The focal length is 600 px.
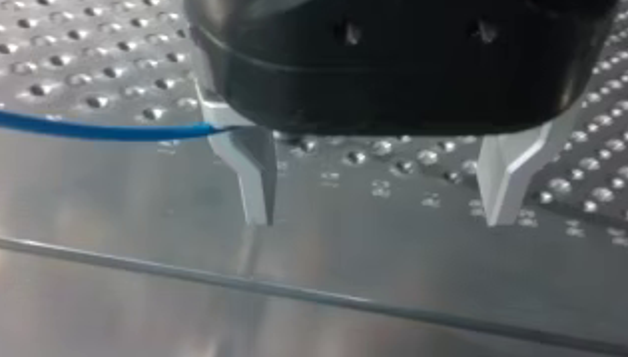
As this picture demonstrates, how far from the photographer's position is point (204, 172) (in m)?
0.215

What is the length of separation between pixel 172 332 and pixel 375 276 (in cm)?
6.8

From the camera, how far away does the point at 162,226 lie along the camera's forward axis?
0.193 meters

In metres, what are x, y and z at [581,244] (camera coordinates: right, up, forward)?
(0.104, -0.026, 0.235)

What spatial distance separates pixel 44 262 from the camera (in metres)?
0.174

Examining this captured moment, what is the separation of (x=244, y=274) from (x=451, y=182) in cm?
10.1

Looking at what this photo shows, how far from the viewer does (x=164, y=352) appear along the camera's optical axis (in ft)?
0.534

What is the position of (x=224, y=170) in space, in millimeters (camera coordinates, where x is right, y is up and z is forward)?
(-32, 3, 218)

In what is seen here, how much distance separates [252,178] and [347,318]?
0.190 feet

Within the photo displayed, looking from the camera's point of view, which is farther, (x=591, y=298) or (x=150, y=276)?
(x=591, y=298)

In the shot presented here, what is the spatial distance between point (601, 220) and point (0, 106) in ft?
0.768

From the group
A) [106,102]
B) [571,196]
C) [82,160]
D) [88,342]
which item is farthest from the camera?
[571,196]

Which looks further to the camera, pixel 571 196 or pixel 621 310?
pixel 571 196

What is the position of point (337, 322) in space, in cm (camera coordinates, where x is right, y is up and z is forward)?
(0.7, -4.3, 18.3)

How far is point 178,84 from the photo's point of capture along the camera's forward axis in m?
0.248

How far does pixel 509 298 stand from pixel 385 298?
46 millimetres

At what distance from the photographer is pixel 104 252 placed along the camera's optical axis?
18.1 cm

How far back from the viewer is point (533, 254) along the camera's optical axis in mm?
225

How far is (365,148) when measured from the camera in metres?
0.248

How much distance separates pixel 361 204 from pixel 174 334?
8.5 cm

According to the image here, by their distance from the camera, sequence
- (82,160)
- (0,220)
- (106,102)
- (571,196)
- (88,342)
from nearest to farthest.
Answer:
1. (88,342)
2. (0,220)
3. (82,160)
4. (106,102)
5. (571,196)

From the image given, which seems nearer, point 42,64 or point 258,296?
point 258,296

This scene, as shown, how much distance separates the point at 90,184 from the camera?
19.9 centimetres
